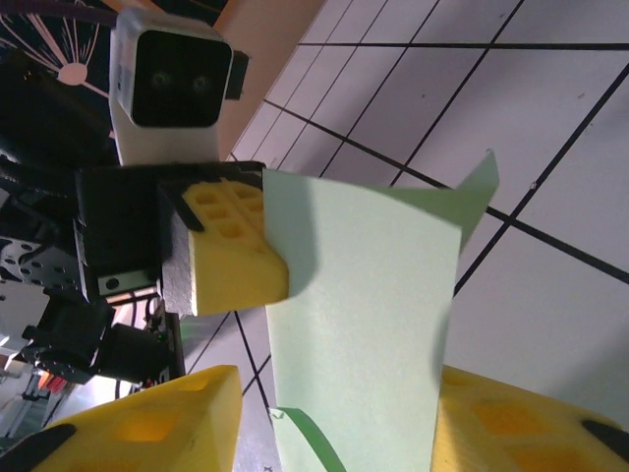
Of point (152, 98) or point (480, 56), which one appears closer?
point (152, 98)

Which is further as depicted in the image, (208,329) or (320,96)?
(320,96)

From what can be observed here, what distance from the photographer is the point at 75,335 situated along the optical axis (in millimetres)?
397

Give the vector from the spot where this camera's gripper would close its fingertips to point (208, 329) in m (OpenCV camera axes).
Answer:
(-0.116, 0.063, 0.327)

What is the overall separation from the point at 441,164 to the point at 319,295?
0.547ft

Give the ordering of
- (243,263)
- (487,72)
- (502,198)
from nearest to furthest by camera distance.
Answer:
(243,263)
(502,198)
(487,72)

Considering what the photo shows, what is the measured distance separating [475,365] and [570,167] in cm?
10.6

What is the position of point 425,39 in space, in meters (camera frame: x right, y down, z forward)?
(0.095, -0.172, 0.331)

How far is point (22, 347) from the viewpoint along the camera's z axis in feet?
1.20

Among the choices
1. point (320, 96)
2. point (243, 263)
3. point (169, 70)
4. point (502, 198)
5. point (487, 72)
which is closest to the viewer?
point (243, 263)

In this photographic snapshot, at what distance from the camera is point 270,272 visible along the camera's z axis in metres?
0.14

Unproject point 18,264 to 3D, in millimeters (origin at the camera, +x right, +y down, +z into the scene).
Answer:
(-205, 16, 266)

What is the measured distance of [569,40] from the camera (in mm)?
217

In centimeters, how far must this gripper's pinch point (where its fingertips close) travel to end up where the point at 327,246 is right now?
4.0

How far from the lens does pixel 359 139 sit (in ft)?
1.14

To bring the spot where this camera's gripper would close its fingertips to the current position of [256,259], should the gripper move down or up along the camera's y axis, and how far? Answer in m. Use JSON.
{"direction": "up", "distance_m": 0.028}

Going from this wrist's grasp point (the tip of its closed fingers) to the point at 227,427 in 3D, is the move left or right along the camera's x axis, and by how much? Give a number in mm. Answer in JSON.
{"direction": "left", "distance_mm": 20}

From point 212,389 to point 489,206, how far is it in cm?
18.6

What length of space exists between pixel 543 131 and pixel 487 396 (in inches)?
7.24

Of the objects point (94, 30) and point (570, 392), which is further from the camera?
point (94, 30)

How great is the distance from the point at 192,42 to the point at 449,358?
0.19 meters

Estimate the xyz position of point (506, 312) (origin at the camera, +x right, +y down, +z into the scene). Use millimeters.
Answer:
(90, 34, 181)

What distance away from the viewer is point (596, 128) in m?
0.18

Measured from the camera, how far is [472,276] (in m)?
0.20

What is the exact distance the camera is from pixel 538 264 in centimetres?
17.9

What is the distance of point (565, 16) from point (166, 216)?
25.1 centimetres

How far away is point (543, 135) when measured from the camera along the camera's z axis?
0.20 metres
